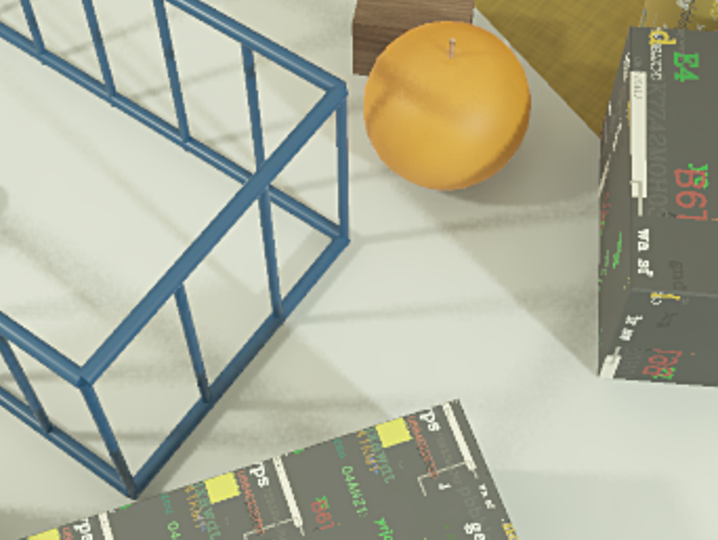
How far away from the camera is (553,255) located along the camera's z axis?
0.58 metres

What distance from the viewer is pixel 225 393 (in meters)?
0.55

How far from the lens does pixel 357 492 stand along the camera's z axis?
0.45 metres

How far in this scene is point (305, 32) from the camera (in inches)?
25.50

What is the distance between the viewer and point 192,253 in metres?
0.45

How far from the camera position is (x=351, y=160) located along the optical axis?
1.998ft
